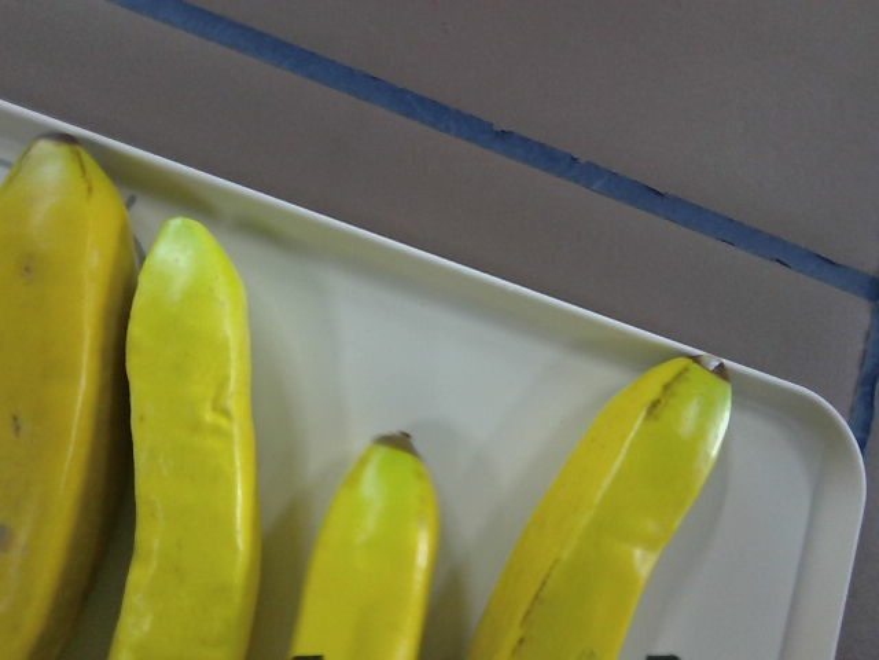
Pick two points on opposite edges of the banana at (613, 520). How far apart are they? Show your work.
True size ≈ 3.6 cm
Edge pixels: (549, 487), (664, 546)
Size in pixels = sqrt((664 - 549)^2 + (546 - 487)^2) = 129 px
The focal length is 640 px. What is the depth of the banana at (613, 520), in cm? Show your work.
Distance = focal length * true size / size in pixels = 640 * 3.6 / 129 = 17.9 cm
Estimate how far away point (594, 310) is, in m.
0.226
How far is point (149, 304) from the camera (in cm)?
17.3
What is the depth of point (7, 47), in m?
0.203
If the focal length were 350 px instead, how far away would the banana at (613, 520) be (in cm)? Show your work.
Distance = focal length * true size / size in pixels = 350 * 3.6 / 129 = 9.8 cm
